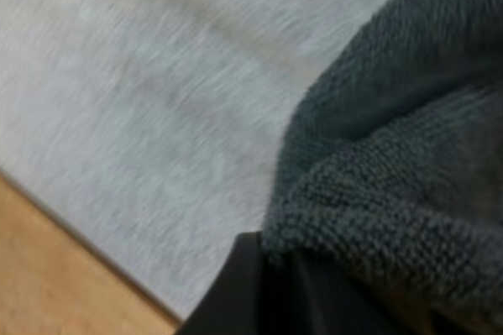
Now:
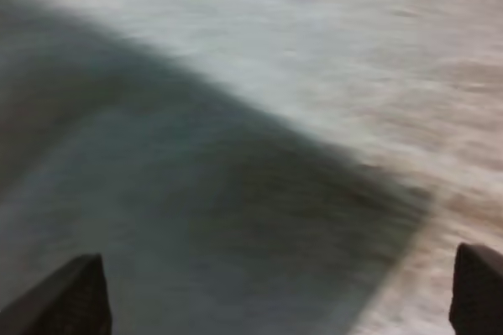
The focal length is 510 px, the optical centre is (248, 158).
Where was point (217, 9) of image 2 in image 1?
out of view
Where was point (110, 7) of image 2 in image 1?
out of view
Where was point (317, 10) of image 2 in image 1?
out of view
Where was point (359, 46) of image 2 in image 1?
out of view
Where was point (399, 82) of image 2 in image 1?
out of view
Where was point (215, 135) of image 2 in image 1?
out of view
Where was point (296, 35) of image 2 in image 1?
out of view
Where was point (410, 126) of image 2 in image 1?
out of view
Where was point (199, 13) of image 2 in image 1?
out of view
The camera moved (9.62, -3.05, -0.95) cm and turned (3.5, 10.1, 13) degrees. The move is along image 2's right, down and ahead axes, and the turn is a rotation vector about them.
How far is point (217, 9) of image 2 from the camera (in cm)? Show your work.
Same point in image 1: out of view, so can't triangulate
Estimated depth ≈ 19.7 cm
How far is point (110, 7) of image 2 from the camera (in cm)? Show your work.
Same point in image 1: out of view, so can't triangulate
Estimated depth ≈ 20.6 cm
